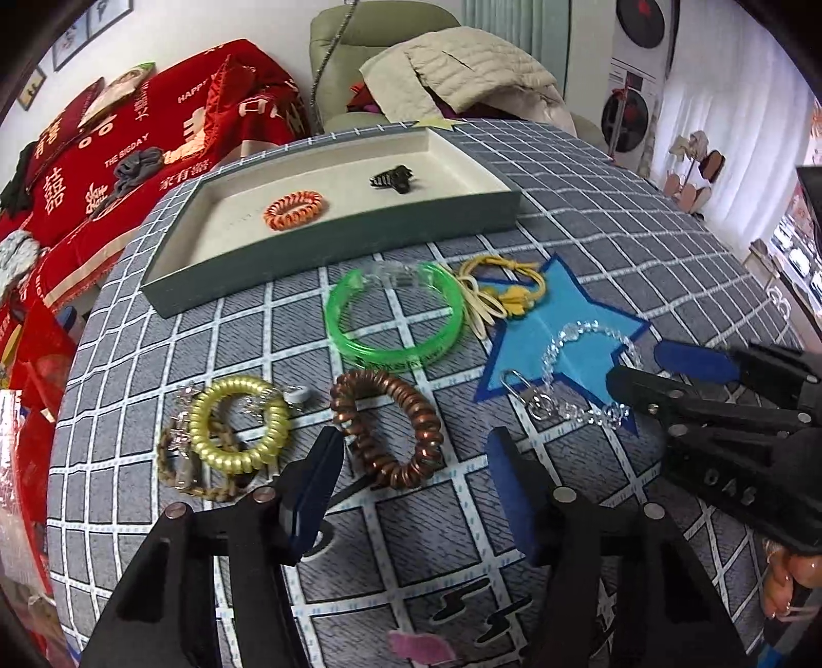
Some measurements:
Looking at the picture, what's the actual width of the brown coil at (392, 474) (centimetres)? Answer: 4cm
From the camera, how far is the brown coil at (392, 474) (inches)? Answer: 5in
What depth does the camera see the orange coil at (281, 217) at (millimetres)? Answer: 228mm
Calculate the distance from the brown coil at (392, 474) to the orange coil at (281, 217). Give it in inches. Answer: 9in
